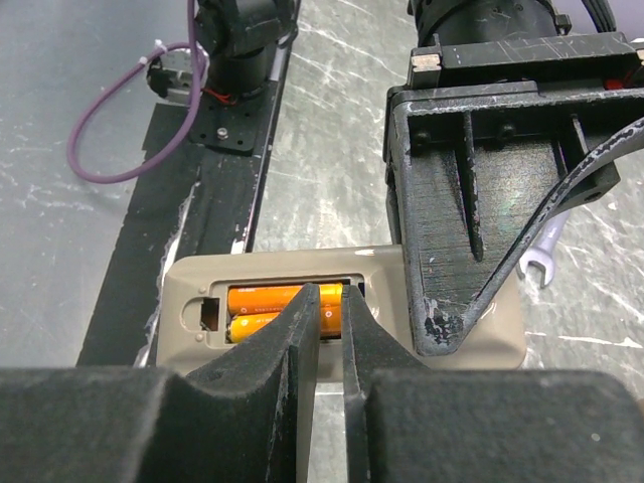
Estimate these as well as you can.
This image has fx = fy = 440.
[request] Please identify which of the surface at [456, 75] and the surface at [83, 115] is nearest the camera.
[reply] surface at [456, 75]
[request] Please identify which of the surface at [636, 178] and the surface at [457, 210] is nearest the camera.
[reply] surface at [457, 210]
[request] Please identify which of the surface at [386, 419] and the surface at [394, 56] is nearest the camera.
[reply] surface at [386, 419]
